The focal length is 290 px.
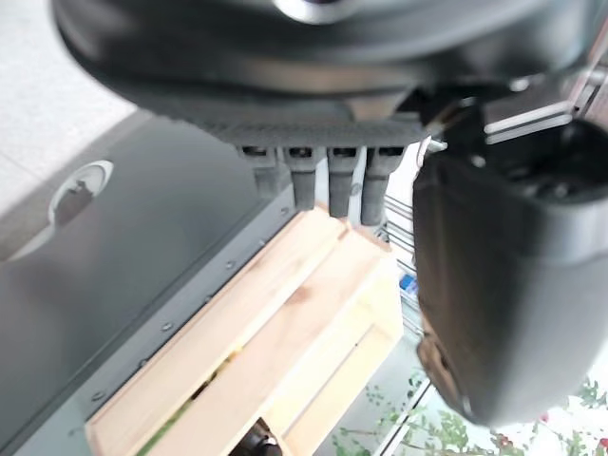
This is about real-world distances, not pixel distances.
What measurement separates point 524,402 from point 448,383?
0.02 m

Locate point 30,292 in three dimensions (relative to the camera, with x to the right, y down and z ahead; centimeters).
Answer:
(-36.0, 6.9, 36.5)

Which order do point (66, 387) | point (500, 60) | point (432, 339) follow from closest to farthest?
point (500, 60)
point (432, 339)
point (66, 387)

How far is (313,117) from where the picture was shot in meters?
0.06

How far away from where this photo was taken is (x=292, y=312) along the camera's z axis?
0.31m

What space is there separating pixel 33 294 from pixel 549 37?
51.3 centimetres

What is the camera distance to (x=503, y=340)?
2.71 inches

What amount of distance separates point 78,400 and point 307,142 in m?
0.36

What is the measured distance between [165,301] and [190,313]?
33mm

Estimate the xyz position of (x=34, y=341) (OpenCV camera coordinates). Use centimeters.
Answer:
(-31.4, 11.6, 32.2)

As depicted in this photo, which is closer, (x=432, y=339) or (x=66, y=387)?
(x=432, y=339)

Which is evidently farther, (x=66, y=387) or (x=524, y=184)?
(x=66, y=387)

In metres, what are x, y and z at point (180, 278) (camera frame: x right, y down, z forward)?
(-0.148, 0.045, 0.314)

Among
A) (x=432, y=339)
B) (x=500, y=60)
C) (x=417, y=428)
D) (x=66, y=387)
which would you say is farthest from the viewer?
(x=417, y=428)

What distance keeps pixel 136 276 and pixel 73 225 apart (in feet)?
0.57

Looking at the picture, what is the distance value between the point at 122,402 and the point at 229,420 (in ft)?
0.41

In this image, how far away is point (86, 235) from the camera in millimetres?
396

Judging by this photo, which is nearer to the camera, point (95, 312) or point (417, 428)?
point (95, 312)

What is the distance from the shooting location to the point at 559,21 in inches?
1.71

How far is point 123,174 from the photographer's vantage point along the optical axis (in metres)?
0.45

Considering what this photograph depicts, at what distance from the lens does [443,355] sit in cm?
8.9

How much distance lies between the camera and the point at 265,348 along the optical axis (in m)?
0.30

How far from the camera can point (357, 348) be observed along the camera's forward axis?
0.66 meters
